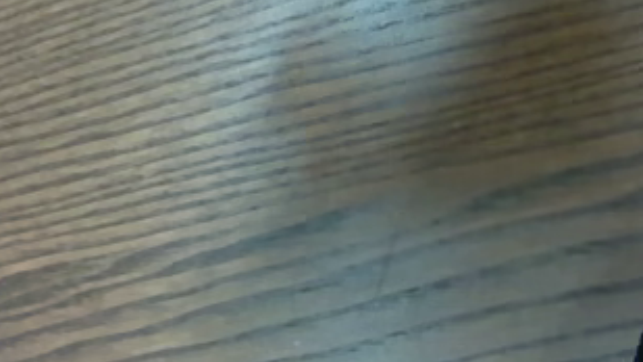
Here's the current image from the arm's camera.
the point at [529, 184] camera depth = 17 centimetres.
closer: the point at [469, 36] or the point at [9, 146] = The point at [469, 36].
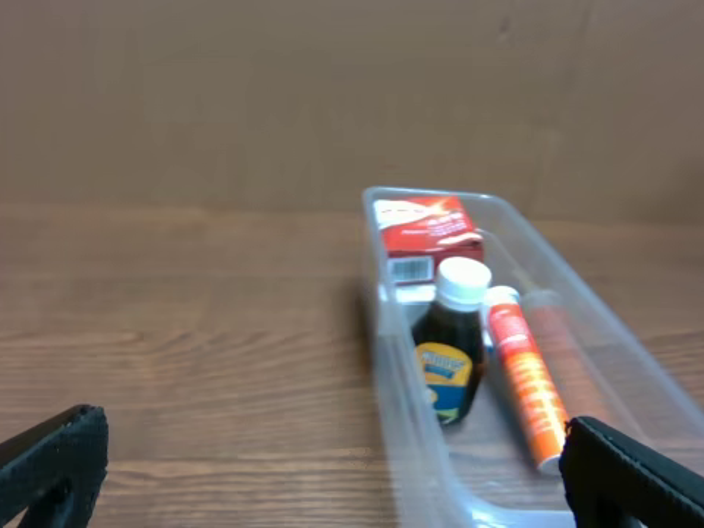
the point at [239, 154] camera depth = 56 centimetres.
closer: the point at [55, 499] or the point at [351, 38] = The point at [55, 499].
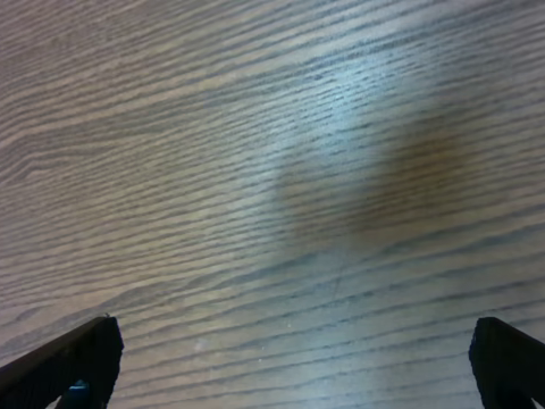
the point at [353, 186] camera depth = 17 centimetres.
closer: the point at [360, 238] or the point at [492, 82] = The point at [492, 82].
